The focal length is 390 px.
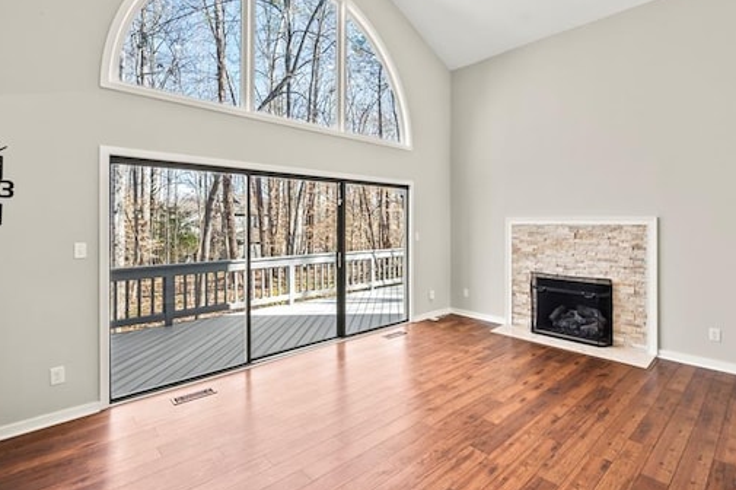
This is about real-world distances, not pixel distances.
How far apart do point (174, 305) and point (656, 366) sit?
188 inches

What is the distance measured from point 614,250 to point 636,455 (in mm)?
2564

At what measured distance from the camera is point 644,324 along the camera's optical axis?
4184 millimetres

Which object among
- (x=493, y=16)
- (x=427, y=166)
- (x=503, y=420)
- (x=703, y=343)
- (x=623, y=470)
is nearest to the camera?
(x=623, y=470)

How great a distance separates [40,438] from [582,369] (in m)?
4.43

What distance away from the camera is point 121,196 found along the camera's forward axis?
3220 millimetres

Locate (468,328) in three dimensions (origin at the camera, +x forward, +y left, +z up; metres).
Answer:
(5.20, -1.35, -1.10)

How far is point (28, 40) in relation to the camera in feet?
8.80

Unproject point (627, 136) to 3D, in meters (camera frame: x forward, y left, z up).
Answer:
(4.18, -2.89, 1.22)

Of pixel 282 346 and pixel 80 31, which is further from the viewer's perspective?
pixel 282 346

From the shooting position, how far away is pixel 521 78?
16.6 ft

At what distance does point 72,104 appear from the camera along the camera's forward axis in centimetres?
287

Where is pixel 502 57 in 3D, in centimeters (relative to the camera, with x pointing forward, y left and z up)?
(525, -189, 264)

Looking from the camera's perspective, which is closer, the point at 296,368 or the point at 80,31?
the point at 80,31

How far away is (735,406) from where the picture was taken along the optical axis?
303cm

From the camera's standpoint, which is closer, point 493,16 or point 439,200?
point 493,16

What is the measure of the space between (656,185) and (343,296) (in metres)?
3.68

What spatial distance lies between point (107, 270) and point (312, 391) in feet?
6.26

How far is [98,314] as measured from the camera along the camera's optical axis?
3.08 meters

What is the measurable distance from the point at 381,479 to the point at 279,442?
76 centimetres

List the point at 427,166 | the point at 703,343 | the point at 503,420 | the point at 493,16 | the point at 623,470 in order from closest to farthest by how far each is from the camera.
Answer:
the point at 623,470, the point at 503,420, the point at 703,343, the point at 493,16, the point at 427,166

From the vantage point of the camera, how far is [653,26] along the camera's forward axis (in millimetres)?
3954

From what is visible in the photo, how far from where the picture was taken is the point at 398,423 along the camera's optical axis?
2.84 metres
